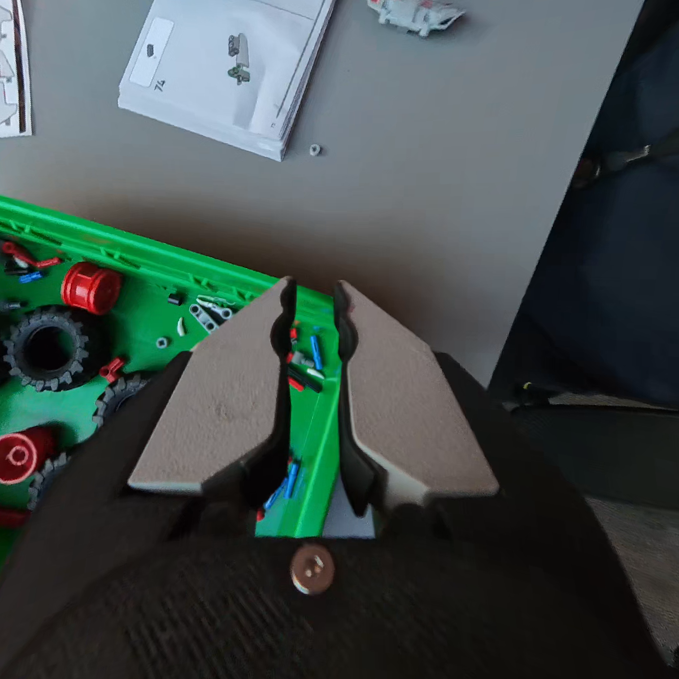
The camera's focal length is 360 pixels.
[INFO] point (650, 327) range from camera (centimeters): 31.3
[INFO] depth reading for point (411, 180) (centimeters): 27.1
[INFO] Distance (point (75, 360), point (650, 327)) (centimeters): 43.1
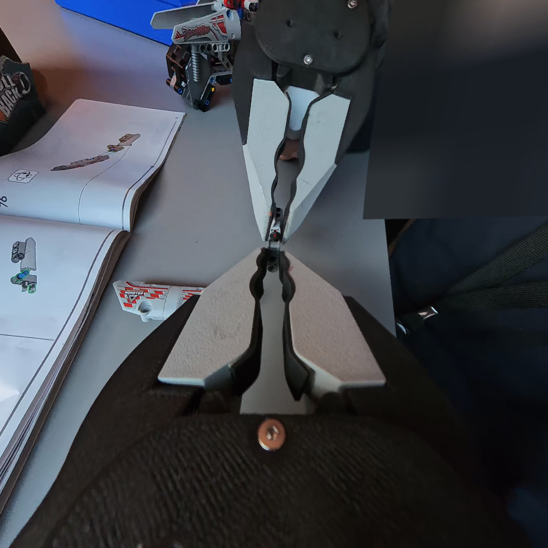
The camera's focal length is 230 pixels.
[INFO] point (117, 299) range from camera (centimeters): 16.8
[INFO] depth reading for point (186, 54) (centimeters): 25.2
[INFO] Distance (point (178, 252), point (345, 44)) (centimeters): 18.3
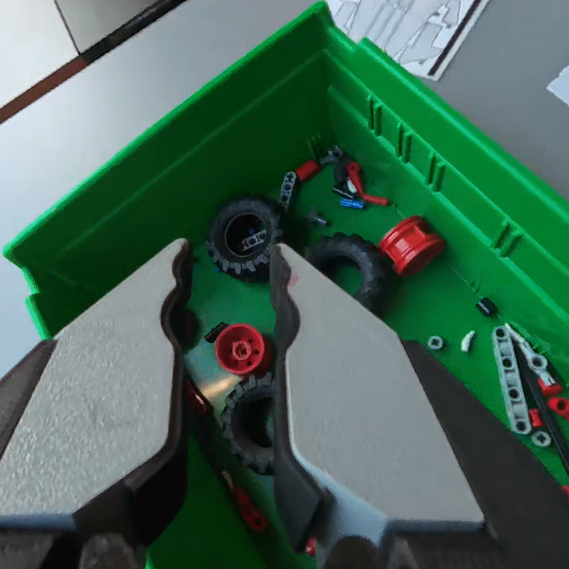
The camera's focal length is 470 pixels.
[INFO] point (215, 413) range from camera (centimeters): 29.1
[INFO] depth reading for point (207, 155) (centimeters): 27.3
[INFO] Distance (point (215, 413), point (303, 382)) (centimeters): 22.0
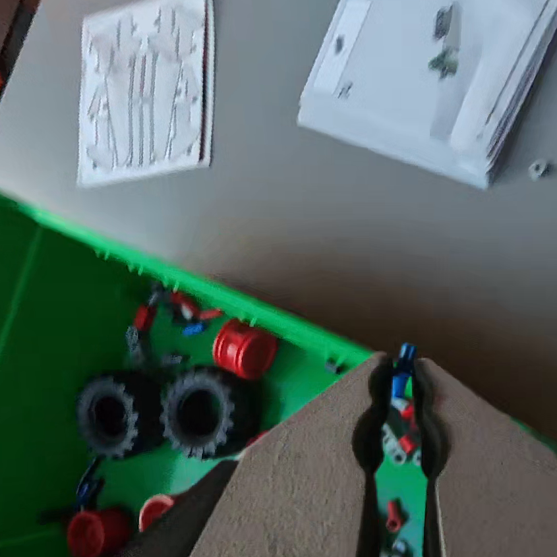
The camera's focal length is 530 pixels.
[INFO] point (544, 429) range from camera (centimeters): 23.5
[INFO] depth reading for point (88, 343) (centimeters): 36.2
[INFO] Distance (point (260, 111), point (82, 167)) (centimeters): 14.4
